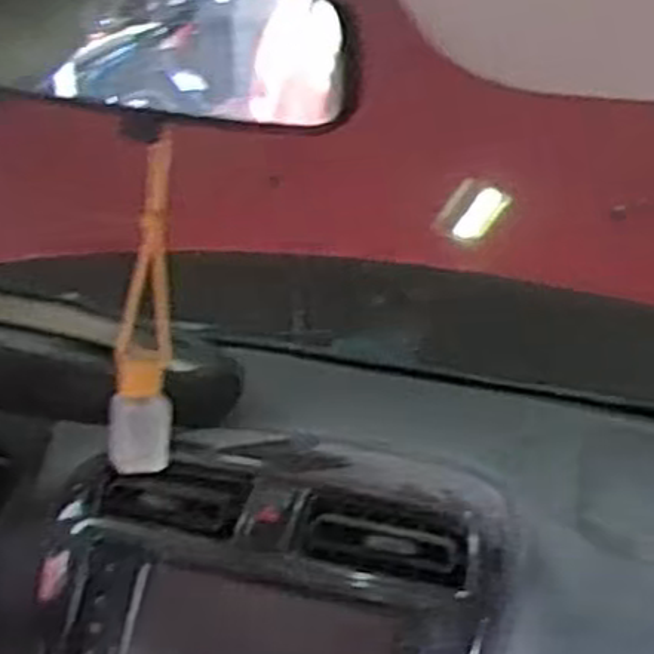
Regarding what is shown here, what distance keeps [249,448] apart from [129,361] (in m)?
0.207

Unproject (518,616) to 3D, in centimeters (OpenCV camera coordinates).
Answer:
(11.0, 16.6, 60.6)

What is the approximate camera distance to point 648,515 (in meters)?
0.739

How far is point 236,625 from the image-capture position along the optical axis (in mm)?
619

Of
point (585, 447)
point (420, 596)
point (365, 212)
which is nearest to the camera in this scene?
point (420, 596)

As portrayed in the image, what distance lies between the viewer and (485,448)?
2.585ft

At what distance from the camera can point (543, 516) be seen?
713 mm

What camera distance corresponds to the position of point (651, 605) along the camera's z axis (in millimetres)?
628

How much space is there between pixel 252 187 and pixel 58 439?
439 millimetres

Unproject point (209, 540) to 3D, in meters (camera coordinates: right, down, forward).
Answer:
(-0.075, 0.136, 0.665)

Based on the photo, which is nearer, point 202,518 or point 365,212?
point 202,518

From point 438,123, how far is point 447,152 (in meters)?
0.040

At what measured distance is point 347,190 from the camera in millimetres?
1315

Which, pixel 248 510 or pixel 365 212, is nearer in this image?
pixel 248 510

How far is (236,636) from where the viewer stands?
616mm

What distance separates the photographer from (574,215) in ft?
4.505

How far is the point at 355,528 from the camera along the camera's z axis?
64.2 centimetres

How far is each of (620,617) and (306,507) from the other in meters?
0.198

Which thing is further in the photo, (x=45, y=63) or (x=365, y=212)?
(x=365, y=212)

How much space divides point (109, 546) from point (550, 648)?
0.904ft

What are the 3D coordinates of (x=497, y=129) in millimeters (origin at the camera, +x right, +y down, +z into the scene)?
(234, -271, 1433)

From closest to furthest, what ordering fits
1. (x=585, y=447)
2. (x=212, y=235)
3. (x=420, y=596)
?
1. (x=420, y=596)
2. (x=585, y=447)
3. (x=212, y=235)

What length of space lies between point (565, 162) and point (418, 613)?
2.860ft
